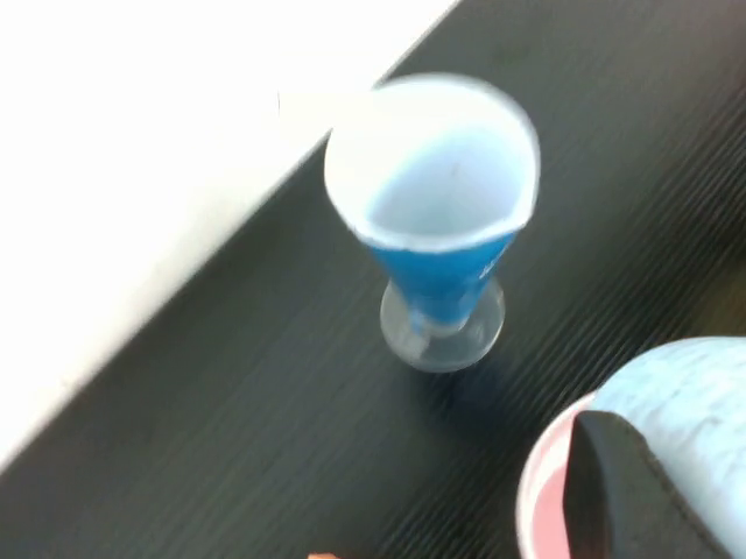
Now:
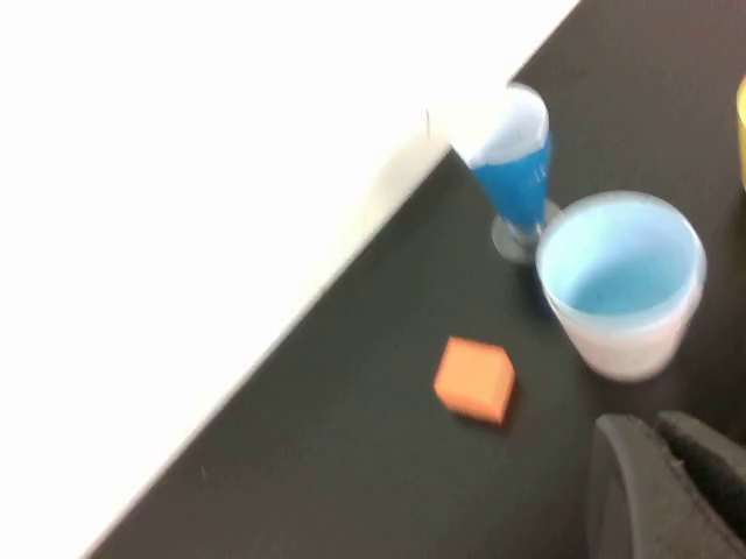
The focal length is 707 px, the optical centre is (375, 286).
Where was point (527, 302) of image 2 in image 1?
[437, 431]
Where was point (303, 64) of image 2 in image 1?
out of view
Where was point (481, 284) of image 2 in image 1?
[363, 391]
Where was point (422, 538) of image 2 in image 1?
out of view
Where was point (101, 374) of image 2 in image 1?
out of view
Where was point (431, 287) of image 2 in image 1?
[278, 387]
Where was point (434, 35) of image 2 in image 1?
out of view
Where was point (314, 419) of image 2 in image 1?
out of view
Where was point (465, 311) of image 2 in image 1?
[334, 439]
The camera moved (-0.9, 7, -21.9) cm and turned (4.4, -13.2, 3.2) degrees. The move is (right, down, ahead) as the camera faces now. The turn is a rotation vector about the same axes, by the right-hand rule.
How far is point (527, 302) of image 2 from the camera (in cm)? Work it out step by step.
Match in image 1: (437, 431)
Lens distortion: small
Corrected for the turn = (437, 431) rotated by (-4.4, 13.2, -3.2) degrees = (621, 489)
Shift in y = 489 - 302 = 187 px
Pixels from centre = 489 - 286 = 203 px
Depth = (focal length * move down - pixels from centre * move ahead) / shift = (707 * 7 - 203 * (-21.9)) / 187 = (4949 - (-4445.7)) / 187 = 9394.7 / 187 = 50.2 cm
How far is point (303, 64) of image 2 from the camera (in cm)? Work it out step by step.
Match in image 1: out of view, so can't triangulate
Depth ~ 44.1 cm
